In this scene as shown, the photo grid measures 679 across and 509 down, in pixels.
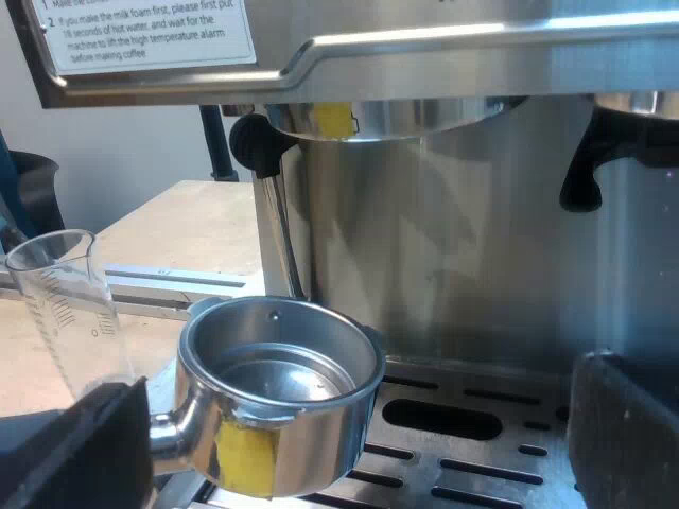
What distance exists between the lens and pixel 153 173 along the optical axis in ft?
4.353

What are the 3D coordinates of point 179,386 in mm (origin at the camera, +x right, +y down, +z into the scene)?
(-47, 33, 181)

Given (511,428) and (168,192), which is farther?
(168,192)

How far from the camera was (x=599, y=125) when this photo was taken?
212 millimetres

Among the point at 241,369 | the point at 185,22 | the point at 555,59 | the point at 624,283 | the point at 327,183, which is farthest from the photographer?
the point at 327,183

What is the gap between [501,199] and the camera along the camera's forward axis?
0.288m

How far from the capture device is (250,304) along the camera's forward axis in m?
0.211

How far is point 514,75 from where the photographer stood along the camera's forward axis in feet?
0.504

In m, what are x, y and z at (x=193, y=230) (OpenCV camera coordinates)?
(-0.162, -0.037, 0.674)

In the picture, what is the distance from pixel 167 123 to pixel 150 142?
0.066 meters

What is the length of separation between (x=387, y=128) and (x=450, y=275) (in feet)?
0.432

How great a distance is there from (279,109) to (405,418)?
163 millimetres

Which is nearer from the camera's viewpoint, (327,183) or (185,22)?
(185,22)

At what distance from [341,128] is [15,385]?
0.386 metres

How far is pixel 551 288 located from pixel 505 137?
0.074 m

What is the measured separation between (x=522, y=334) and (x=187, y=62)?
205 mm

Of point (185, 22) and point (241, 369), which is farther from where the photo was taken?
point (241, 369)

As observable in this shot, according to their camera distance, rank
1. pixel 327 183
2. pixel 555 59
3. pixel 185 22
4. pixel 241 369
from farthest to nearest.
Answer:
pixel 327 183 → pixel 241 369 → pixel 185 22 → pixel 555 59

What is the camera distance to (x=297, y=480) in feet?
0.577

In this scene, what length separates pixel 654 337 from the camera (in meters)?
0.291

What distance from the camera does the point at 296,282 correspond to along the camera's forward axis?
0.341m

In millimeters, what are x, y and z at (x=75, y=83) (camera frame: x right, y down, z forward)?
(-84, -56, 201)

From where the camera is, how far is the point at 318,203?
321mm
